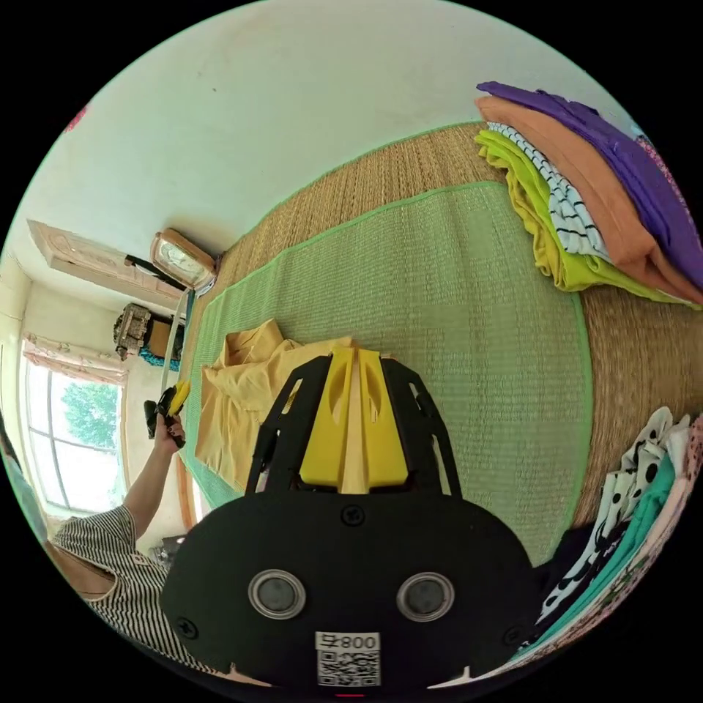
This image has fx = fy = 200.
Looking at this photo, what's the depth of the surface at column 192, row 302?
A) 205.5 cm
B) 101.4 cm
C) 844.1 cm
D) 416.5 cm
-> B)
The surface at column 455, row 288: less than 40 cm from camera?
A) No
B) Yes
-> B)
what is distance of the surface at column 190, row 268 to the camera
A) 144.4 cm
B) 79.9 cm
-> B)
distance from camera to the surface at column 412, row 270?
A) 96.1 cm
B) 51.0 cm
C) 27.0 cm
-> C)
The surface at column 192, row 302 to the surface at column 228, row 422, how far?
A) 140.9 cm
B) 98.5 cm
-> B)
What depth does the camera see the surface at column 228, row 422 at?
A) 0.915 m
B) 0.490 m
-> B)
